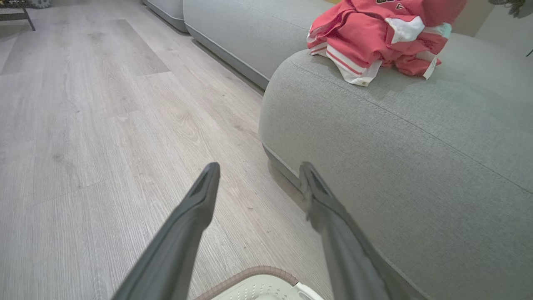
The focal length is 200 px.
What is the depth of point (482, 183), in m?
0.246
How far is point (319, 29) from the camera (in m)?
0.386
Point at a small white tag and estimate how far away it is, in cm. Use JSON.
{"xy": [430, 69], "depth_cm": 34.2}
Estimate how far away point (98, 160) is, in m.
0.604
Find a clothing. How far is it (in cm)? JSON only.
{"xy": [366, 41], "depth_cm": 31.2}
